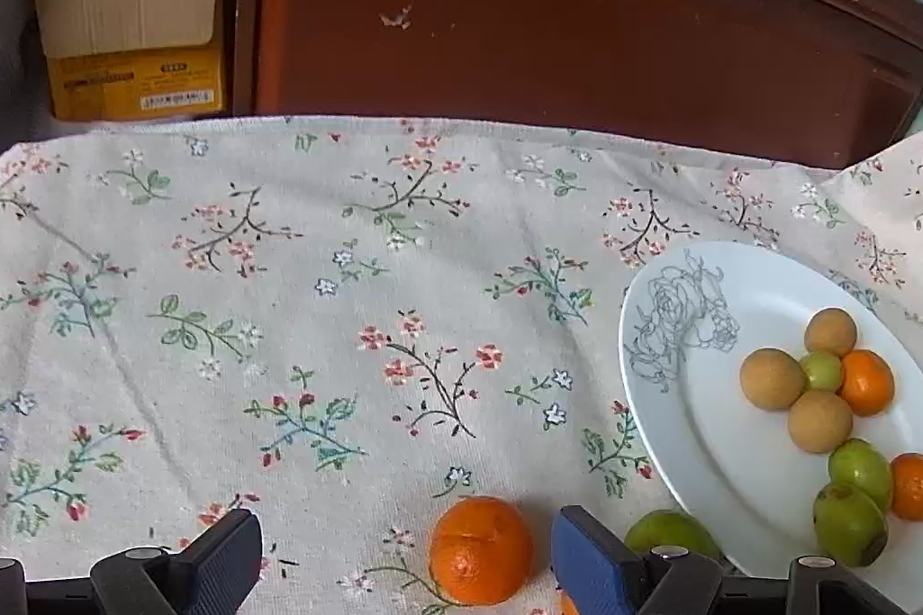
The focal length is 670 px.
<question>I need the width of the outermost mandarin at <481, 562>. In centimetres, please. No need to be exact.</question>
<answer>3 cm</answer>
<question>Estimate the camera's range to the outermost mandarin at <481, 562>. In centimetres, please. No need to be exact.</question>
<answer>19 cm</answer>
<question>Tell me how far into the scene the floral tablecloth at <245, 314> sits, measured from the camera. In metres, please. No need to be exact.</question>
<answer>0.26 m</answer>
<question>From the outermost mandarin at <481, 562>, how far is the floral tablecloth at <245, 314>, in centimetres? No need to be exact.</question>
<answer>13 cm</answer>
